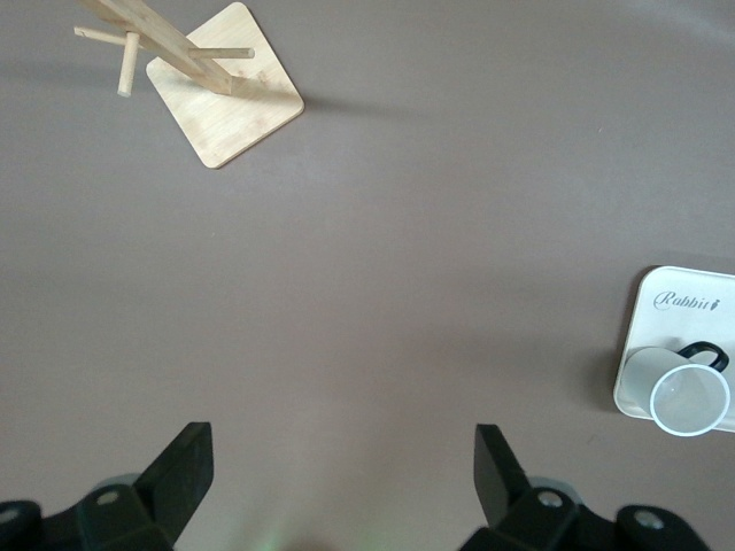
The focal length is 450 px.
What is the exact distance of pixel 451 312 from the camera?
633mm

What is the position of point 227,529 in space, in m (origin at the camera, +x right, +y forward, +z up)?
(-0.228, 0.703, -0.398)

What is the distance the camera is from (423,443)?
2.184 feet

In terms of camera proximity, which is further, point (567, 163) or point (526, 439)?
point (526, 439)

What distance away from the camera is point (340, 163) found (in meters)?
0.61

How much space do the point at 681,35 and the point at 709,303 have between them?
35.7 cm

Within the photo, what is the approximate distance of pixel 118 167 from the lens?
62.2cm

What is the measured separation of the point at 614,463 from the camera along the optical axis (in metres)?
0.66

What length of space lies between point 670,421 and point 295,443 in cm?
51.9

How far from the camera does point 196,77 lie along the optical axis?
52.2 centimetres

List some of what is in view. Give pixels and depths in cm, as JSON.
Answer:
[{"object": "table", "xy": [340, 458], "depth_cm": 67.6}]

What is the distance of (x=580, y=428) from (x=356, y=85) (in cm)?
58.4

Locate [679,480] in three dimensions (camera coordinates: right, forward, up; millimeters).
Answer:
(460, 659, -299)

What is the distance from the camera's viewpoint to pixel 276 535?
0.70 meters

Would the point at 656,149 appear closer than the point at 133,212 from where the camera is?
Yes

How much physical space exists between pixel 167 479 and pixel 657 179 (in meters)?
0.67

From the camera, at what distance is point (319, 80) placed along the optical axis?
23.33 inches

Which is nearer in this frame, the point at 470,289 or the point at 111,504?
the point at 111,504
